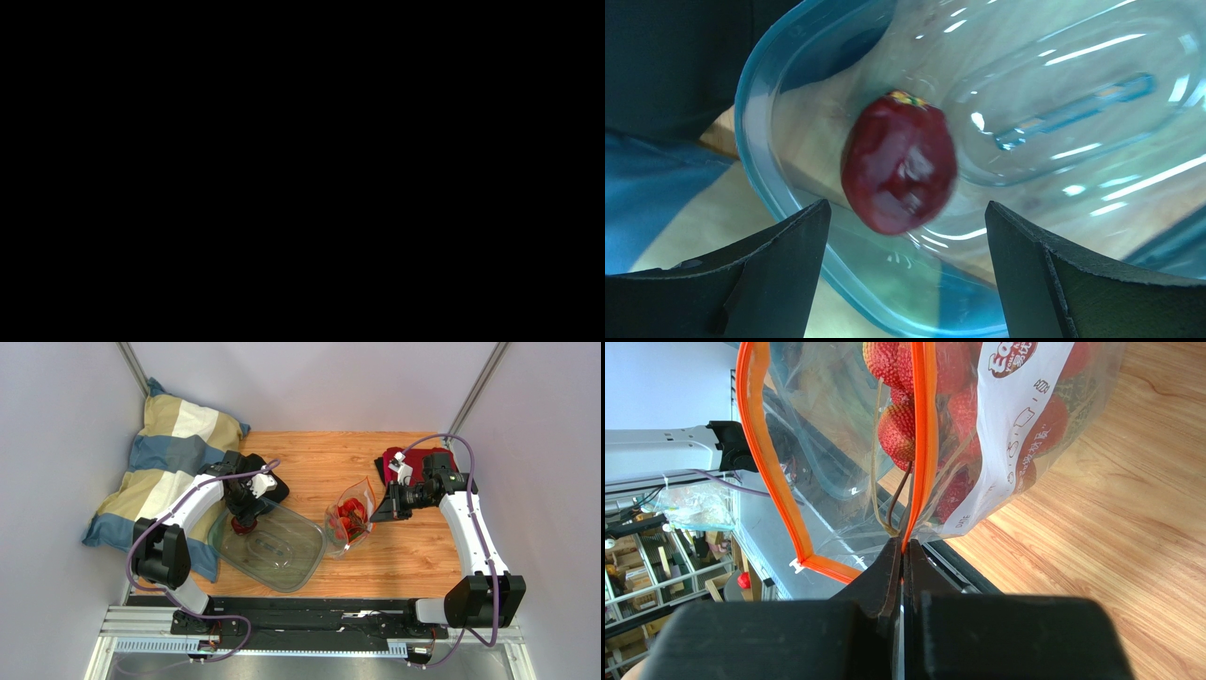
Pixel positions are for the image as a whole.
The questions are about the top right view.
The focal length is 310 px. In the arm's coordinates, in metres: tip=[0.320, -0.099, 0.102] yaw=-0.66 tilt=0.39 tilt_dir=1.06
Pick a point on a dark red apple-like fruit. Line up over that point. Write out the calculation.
Dark red apple-like fruit: pixel (898, 163)
Spot straight below the gripper: (913, 164)
Offset right in the image ≈ -0.009 m
Offset up in the image ≈ 0.002 m
Image right, in the arm's axes = (cos(yaw), sin(yaw)) = (cos(-0.66), sin(-0.66)) = (0.790, -0.613)
Image up, in the arm's axes = (-sin(yaw), cos(yaw)) = (0.613, 0.790)
Move = offset right * image right + offset up * image up = -0.009 * (0.790, -0.613) + 0.002 * (0.613, 0.790) = (-0.006, 0.007) m
Goal = tip + move = (0.320, -0.099) + (-0.006, 0.007) = (0.314, -0.092) m
Distance to move = sqrt((-0.006)^2 + 0.007^2) = 0.009 m
Lined up already (within 0.02 m)? 0.009 < 0.02, so yes
